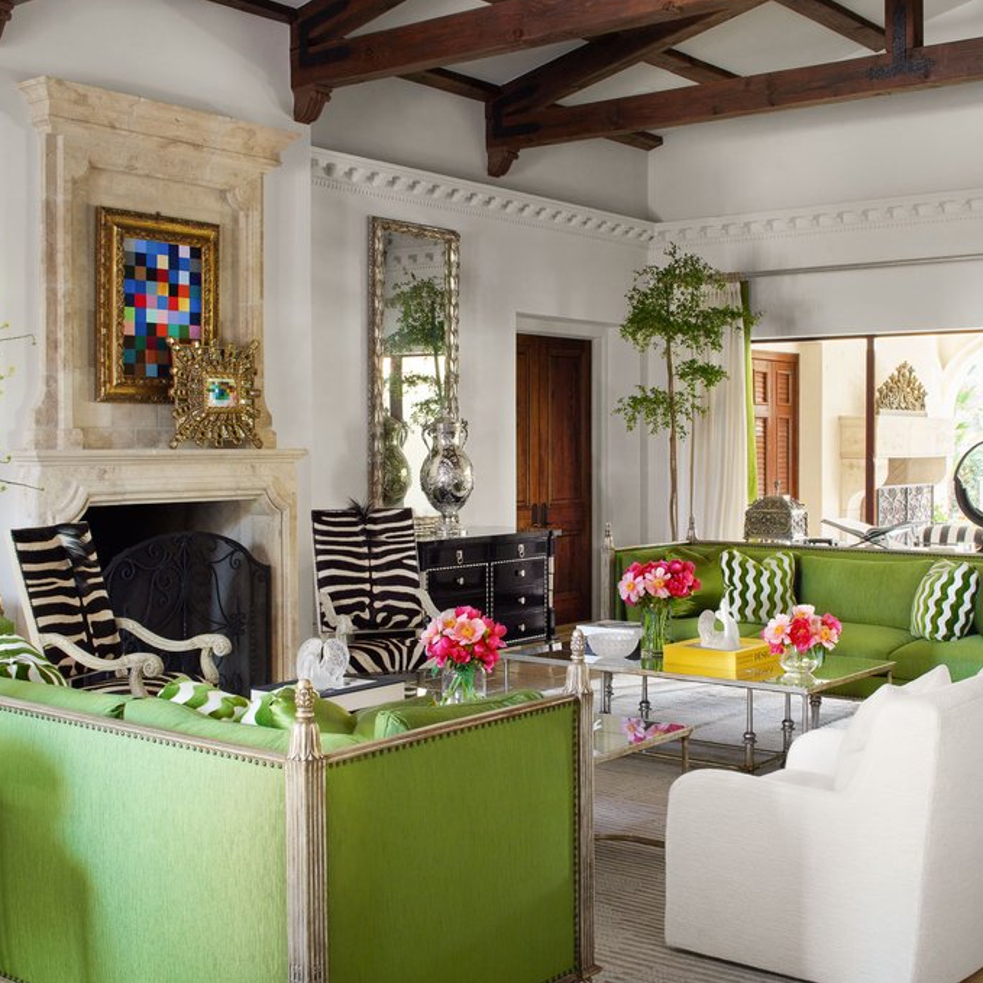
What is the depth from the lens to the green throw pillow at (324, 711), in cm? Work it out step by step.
Edge pixels: (255, 713), (356, 723)
Real size parallel to the image plane: about 21.1 cm
Size in the image = sqrt((356 - 255)^2 + (723 - 713)^2) = 101 px
Focal length: about 1360 px
Distance = focal length * real size / size in the image = 1360 * 21.1 / 101 = 284.1 cm
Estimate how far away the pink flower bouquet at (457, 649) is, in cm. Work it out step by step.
Edge pixels: (461, 606), (461, 702)
Real size parallel to the image plane: about 29.9 cm
Size in the image = 702 - 606 = 96 px
Distance = focal length * real size / size in the image = 1360 * 29.9 / 96 = 423.6 cm
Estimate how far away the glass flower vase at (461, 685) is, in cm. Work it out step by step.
Edge pixels: (441, 685), (487, 685)
Real size parallel to the image plane: about 14.3 cm
Size in the image = 487 - 441 = 46 px
Distance = focal length * real size / size in the image = 1360 * 14.3 / 46 = 422.8 cm
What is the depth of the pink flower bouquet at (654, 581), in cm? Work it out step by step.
Edge pixels: (617, 586), (697, 576)
Real size parallel to the image plane: about 33.3 cm
Size in the image = sqrt((697 - 617)^2 + (586 - 576)^2) = 81 px
Distance = focal length * real size / size in the image = 1360 * 33.3 / 81 = 559.1 cm
